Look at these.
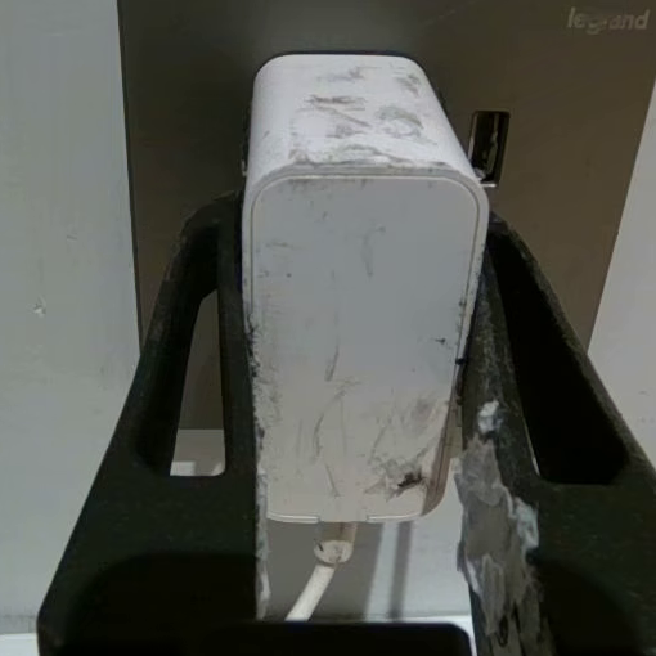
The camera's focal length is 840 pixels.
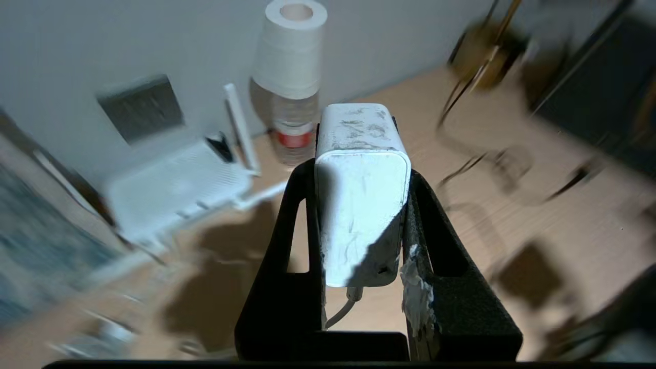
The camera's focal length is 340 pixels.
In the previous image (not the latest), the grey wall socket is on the right.
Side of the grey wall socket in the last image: left.
